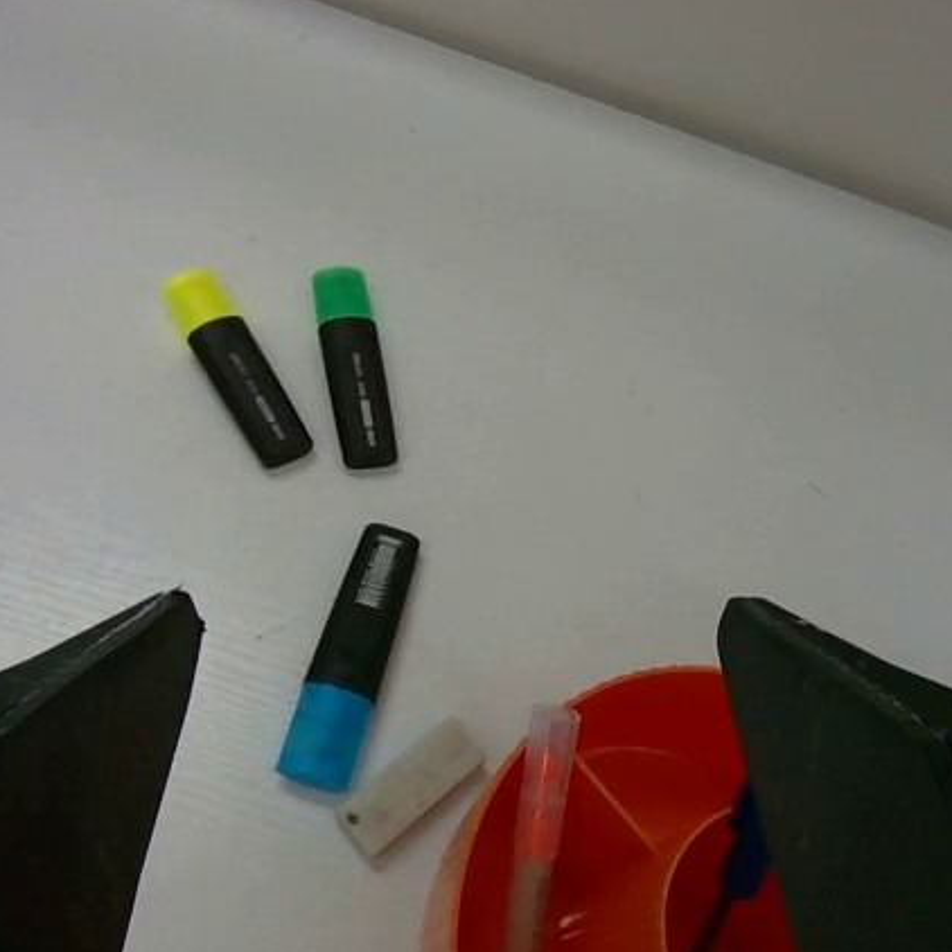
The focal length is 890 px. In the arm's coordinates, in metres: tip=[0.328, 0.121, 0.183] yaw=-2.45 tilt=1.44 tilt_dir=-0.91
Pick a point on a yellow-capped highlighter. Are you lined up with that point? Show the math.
Yellow-capped highlighter: pixel (201, 307)
Going straight down, the gripper lands at: (367, 840)
Gap right in the picture ≈ -0.087 m
Gap up in the picture ≈ 0.218 m
Picture right, in the arm's axes = (cos(yaw), sin(yaw)) = (cos(-2.45), sin(-2.45)) = (-0.770, -0.638)
Picture up, in the arm's axes = (-sin(yaw), cos(yaw)) = (0.638, -0.770)
Move = gap right × picture right + gap up × picture up = -0.087 × (-0.770, -0.638) + 0.218 × (0.638, -0.770) = (0.206, -0.112) m
New position = tip + move = (0.328, 0.121) + (0.206, -0.112) = (0.534, 0.009) m
Distance to move = √(0.206² + (-0.112)²) = 0.234 m
Lined up (within 0.02 m)? 0.234 ≥ 0.02, so no
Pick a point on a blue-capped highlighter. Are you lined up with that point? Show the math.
Blue-capped highlighter: pixel (328, 725)
Going straight down, the gripper lands at: (367, 840)
Gap right in the picture ≈ -0.016 m
Gap up in the picture ≈ 0.035 m
Picture right, in the arm's axes = (cos(yaw), sin(yaw)) = (cos(-2.45), sin(-2.45)) = (-0.770, -0.638)
Picture up, in the arm's axes = (-sin(yaw), cos(yaw)) = (0.638, -0.770)
Move = gap right × picture right + gap up × picture up = -0.016 × (-0.770, -0.638) + 0.035 × (0.638, -0.770) = (0.035, -0.017) m
New position = tip + move = (0.328, 0.121) + (0.035, -0.017) = (0.363, 0.104) m
Distance to move = √(0.035² + (-0.017)²) = 0.039 m
Lined up (within 0.02 m)? 0.039 ≥ 0.02, so no
